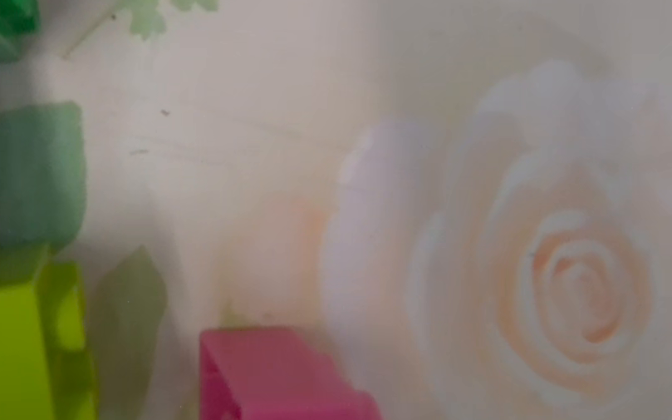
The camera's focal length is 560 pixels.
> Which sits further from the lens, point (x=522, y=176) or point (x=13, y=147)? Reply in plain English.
Comparing how far point (x=13, y=147) and point (x=522, y=176) are from the camera, the farther is point (x=522, y=176).
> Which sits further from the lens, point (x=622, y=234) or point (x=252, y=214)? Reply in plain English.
Comparing how far point (x=252, y=214) and point (x=622, y=234) are from the camera, the farther is point (x=622, y=234).
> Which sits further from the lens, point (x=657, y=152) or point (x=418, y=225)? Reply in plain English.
Comparing how far point (x=418, y=225) and point (x=657, y=152) are from the camera, the farther is point (x=657, y=152).
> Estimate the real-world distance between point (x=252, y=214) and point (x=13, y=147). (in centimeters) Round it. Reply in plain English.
Point (x=13, y=147) lies at a distance from point (x=252, y=214) of about 5cm.
